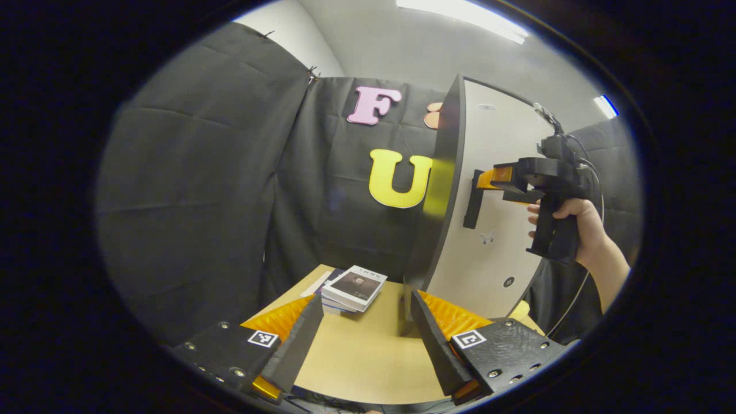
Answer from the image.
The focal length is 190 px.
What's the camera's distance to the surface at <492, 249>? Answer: 39.0 centimetres.
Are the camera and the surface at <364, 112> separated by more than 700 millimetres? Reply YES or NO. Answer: YES.
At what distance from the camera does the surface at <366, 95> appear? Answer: 95.4 centimetres.
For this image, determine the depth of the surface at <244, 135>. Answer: 66.0 centimetres.
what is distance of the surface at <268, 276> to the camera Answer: 94.0 centimetres.
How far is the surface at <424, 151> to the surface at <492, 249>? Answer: 69.6 centimetres.
